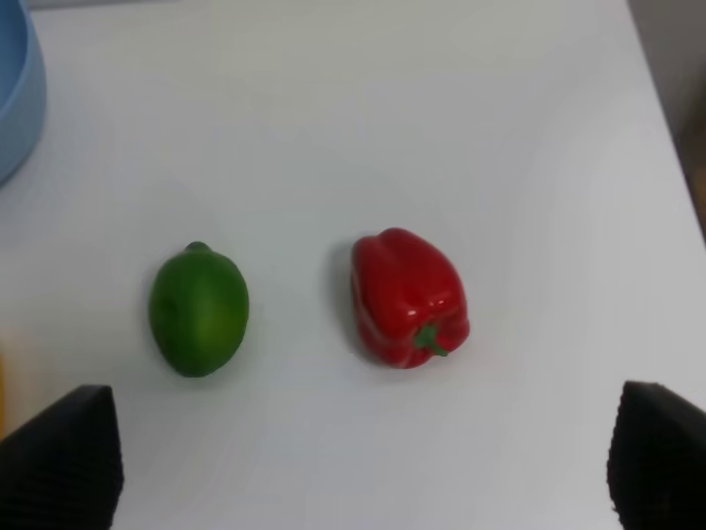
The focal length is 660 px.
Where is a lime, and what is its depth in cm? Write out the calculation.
Position in the image: (198, 310)
Opposite edges: (164, 263), (232, 356)
Size in pixels = √((232 − 164)² + (356 − 263)²) = 115 px
True size ≈ 7.4 cm
Distance from the camera = focal length × true size ÷ size in pixels = 660 × 7.4 ÷ 115 = 42.5 cm
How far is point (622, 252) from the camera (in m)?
0.479
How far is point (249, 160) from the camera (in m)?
0.515
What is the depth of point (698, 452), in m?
0.092
